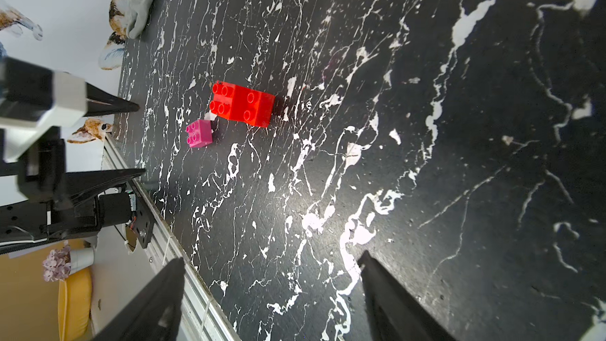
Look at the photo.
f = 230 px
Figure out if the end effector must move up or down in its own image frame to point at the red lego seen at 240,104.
Up
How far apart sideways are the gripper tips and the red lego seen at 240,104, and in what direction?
Left by 0.035m
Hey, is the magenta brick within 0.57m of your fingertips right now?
Yes
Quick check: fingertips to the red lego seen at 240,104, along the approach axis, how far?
Approx. 0.151m
